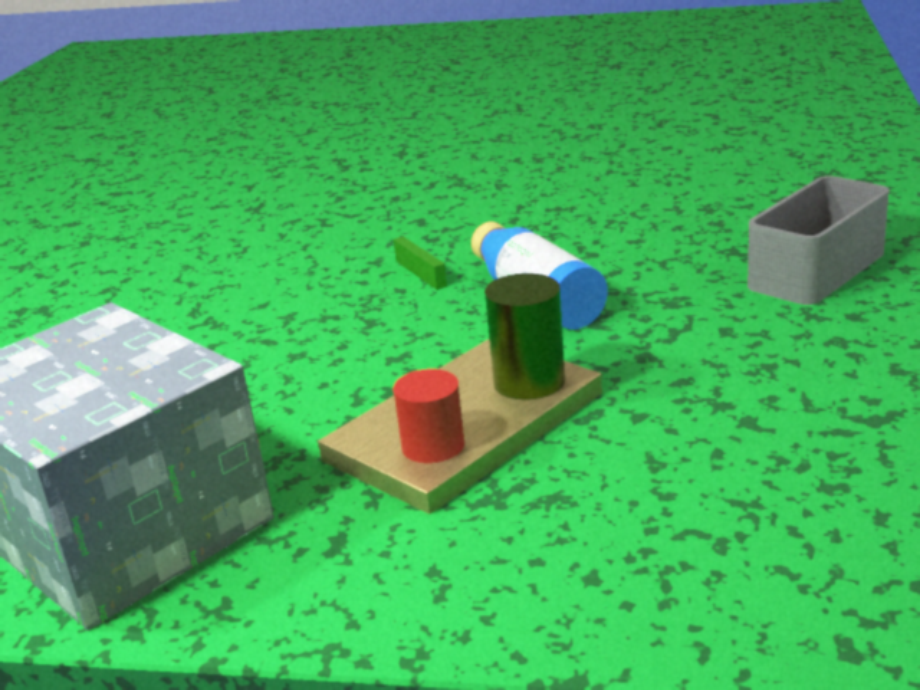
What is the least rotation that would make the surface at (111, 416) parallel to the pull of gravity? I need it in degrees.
90
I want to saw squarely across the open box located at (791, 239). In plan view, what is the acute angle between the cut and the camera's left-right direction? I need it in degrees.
47
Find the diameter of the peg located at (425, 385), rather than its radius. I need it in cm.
3.7
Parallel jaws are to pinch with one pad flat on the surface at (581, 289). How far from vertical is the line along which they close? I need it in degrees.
90
